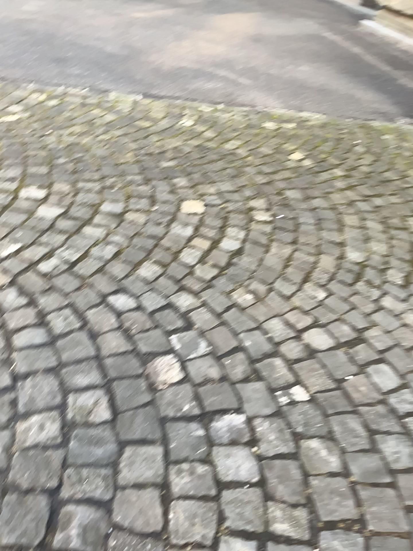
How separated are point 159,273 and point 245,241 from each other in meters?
0.43

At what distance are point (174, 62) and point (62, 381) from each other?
3533 mm

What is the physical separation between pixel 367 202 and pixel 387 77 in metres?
3.40

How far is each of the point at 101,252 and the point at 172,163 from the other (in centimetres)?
87

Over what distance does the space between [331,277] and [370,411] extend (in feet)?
1.99

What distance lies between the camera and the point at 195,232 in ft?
6.08

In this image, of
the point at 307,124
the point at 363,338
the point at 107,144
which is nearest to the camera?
the point at 363,338

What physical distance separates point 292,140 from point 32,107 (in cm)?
160

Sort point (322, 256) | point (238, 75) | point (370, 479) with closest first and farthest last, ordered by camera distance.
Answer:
1. point (370, 479)
2. point (322, 256)
3. point (238, 75)

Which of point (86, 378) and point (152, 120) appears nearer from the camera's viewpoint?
point (86, 378)

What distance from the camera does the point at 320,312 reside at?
1581mm

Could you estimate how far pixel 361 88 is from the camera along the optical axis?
4395mm

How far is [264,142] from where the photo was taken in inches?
111

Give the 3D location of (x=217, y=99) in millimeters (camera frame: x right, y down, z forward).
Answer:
(85, -1258, 3371)

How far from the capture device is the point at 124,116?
2.81 m

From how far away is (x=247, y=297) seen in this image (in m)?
1.58

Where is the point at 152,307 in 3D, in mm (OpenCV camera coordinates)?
(-170, 122, 1464)

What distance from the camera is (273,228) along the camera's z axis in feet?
6.49

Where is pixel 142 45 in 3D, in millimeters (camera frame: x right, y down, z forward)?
(-596, -2096, 4270)

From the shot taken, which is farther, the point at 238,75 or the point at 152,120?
the point at 238,75

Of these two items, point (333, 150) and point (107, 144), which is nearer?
point (107, 144)

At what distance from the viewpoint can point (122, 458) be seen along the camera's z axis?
1.01 meters

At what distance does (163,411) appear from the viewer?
3.77 ft
